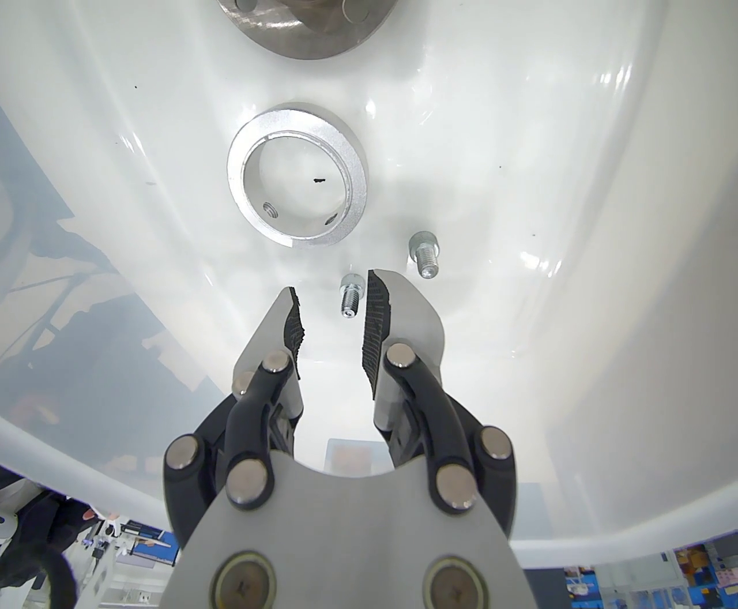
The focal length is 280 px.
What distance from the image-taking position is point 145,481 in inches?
4.40

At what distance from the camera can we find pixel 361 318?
6.13 inches

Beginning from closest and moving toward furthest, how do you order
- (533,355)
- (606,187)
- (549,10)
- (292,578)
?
(292,578), (549,10), (606,187), (533,355)

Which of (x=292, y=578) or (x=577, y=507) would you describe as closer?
(x=292, y=578)

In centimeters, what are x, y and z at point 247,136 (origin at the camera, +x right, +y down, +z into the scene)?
(-3.3, -5.0, 8.6)

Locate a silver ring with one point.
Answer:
(296, 178)

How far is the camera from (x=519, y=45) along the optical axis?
7.2cm

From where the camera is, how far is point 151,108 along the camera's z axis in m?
0.094

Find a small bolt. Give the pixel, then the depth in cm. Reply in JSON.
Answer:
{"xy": [350, 296], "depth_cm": 13.1}

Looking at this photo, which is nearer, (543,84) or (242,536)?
(242,536)

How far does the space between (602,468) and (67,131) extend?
0.266 m

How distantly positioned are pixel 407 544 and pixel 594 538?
0.116 metres

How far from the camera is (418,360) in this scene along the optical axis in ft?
0.279

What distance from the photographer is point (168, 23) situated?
77 millimetres

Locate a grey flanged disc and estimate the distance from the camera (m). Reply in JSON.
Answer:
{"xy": [304, 22], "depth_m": 0.068}

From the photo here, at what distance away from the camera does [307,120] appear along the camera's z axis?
3.21 inches

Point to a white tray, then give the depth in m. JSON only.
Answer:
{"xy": [575, 173], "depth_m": 0.092}

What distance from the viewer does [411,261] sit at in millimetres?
126

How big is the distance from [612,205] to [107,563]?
574.2cm

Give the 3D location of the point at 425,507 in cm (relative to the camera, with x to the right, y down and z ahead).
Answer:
(1.5, 4.3, 5.3)

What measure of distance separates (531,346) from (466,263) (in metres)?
0.077
